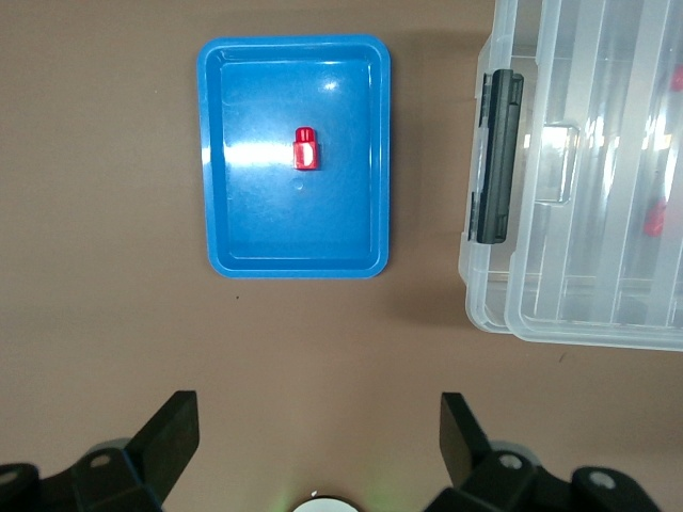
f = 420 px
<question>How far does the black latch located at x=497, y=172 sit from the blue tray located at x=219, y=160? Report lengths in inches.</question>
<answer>The distance is about 15.0 inches.</answer>
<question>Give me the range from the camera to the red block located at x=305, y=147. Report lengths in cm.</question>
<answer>Depth: 57.0 centimetres.</answer>
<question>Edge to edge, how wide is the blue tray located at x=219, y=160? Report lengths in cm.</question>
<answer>It measures about 26.0 centimetres.</answer>
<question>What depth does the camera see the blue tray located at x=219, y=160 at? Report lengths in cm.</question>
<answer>Its depth is about 59.6 centimetres.</answer>
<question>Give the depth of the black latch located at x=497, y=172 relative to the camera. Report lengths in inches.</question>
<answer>Depth: 17.1 inches.</answer>
